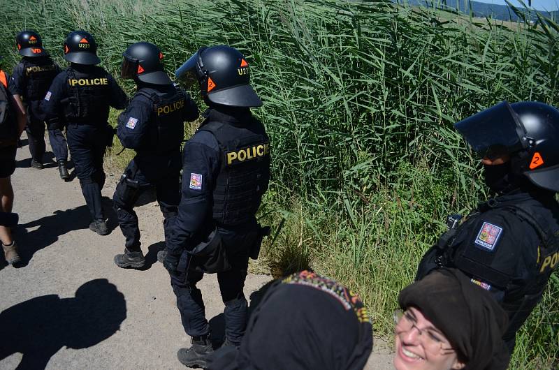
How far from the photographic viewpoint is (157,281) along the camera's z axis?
416cm

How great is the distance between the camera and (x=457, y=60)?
3.88m

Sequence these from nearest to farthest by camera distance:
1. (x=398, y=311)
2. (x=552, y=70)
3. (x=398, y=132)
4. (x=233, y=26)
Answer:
(x=398, y=311) < (x=552, y=70) < (x=398, y=132) < (x=233, y=26)

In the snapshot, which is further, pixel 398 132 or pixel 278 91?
pixel 278 91

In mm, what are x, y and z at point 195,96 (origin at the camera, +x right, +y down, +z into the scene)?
(-1268, -1342, 6742)

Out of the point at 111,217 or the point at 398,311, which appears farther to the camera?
the point at 111,217

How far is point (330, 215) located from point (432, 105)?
1.36 metres

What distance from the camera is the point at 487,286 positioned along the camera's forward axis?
1.89 metres

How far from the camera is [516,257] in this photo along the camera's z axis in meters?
1.84

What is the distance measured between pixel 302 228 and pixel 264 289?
0.66m

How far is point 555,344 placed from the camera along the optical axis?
294cm

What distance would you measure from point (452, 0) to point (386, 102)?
3.36 feet

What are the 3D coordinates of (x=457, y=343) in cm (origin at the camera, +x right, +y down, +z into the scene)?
(53, 48, 133)

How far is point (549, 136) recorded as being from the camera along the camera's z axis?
1917 millimetres

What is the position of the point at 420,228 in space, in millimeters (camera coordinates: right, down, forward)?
(1192, 370, 3760)

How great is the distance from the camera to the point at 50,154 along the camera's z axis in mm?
7328

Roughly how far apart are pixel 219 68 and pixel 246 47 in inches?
122

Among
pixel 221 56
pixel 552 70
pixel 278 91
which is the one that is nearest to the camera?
pixel 221 56

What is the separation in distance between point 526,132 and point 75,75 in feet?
14.4

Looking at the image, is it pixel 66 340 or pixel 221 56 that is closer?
pixel 221 56

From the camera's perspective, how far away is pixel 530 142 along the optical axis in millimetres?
1919

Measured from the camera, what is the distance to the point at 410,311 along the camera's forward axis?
57.6 inches

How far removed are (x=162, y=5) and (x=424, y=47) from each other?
17.5 ft
